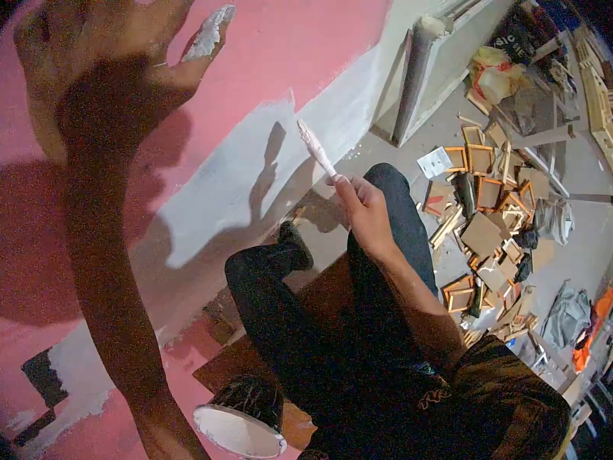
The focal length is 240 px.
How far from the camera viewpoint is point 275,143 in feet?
1.33

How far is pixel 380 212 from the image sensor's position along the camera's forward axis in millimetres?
291

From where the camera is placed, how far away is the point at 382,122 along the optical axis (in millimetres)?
1067

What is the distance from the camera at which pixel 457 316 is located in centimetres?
124.7

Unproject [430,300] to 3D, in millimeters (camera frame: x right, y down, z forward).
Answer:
(187, 105, 306)

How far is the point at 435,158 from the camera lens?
115.9 centimetres

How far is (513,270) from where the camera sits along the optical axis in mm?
1105

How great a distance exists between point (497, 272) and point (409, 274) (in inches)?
54.20

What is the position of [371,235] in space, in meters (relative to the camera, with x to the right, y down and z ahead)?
(0.080, 0.006, 0.283)

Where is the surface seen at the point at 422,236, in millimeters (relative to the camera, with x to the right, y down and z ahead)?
(244, 13, 452)

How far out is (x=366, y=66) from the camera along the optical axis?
40.3 centimetres

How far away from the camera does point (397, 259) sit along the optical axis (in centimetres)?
29.3

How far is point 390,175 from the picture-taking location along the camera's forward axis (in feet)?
1.55
